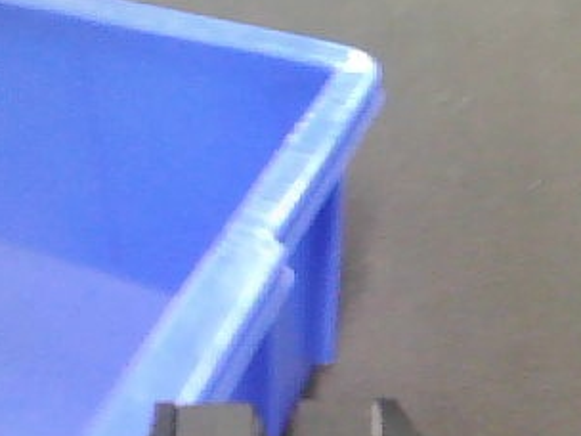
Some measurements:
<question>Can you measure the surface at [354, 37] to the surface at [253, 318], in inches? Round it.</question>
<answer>17 inches.</answer>
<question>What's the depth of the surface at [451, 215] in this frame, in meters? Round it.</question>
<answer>0.56 meters.</answer>
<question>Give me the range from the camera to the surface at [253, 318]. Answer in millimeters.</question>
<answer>288 millimeters.</answer>
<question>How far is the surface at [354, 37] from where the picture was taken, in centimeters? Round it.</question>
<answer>70 centimeters.</answer>
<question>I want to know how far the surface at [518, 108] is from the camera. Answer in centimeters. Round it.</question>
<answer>64 centimeters.</answer>
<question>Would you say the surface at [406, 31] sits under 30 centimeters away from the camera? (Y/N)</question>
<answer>N.</answer>
